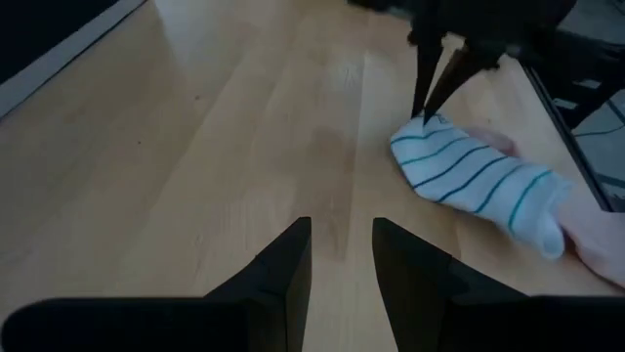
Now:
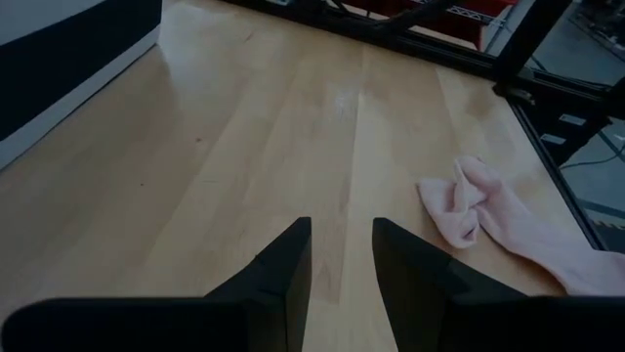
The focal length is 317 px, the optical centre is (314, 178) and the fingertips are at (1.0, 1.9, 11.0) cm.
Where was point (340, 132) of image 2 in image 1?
[345, 94]
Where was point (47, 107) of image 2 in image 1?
[40, 55]
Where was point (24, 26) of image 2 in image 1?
out of view
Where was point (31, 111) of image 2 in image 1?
[22, 60]
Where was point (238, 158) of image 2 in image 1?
[239, 119]
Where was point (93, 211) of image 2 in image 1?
[90, 170]
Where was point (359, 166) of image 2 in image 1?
[365, 130]
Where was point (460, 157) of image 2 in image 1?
[471, 120]
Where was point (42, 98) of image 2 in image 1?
[32, 46]
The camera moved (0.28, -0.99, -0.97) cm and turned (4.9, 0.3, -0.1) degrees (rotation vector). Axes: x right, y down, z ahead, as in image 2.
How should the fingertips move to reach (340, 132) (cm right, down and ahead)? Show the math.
In image 1: (345, 94)
Lens distortion: small
With the camera's turn undone = (345, 94) rotated by (-4.9, -0.3, 0.1) degrees = (343, 123)
Disparity in y = 123 - 132 = -9 px, too small to triangulate
Estimated depth ≈ 34.3 cm
Right of the camera = (x - centre x) * depth / focal length = (340 - 314) * 34.3 / 317 = 2.8 cm
Down from the camera = (y - centre y) * depth / focal length = (132 - 178) * 34.3 / 317 = -5.0 cm
Offset = (right, down, depth) - fingertips = (2.8, -5.0, 34.3) - (1.0, 1.9, 11.0) = (1.8, -6.9, 23.3) cm
Between the fingers? no
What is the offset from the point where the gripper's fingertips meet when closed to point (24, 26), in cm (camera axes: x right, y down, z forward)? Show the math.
In image 1: out of view, so can't triangulate
Estimated depth ≈ 18.9 cm
Right of the camera ≈ -17.5 cm
Down from the camera ≈ -9.1 cm
Offset = (right, down, depth) - fingertips = (-17.5, -9.1, 18.9) - (1.0, 1.9, 11.0) = (-18.5, -11.0, 7.9) cm
Between the fingers? no
